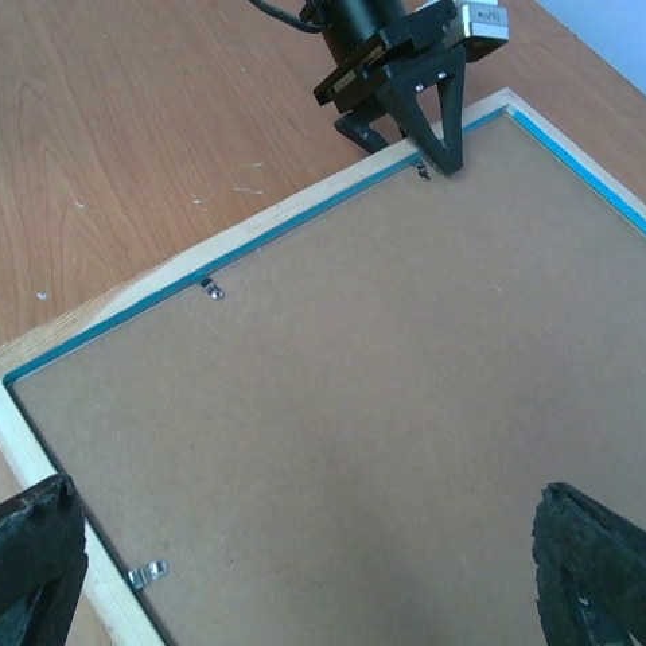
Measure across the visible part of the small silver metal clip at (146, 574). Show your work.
True size ≈ 1.8 cm
Edges: (131, 582), (167, 565)
Size in the image = √((167 - 131)² + (582 - 565)²) = 40 px
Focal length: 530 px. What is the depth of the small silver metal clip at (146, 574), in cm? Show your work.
Distance = focal length × true size / size in the image = 530 × 1.8 / 40 = 23.9 cm
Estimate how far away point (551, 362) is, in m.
0.342
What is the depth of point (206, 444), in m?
0.285
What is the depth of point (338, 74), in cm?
36.2
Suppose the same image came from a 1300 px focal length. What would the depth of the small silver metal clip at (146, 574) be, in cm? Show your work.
Distance = focal length × true size / size in the image = 1300 × 1.8 / 40 = 58.5 cm
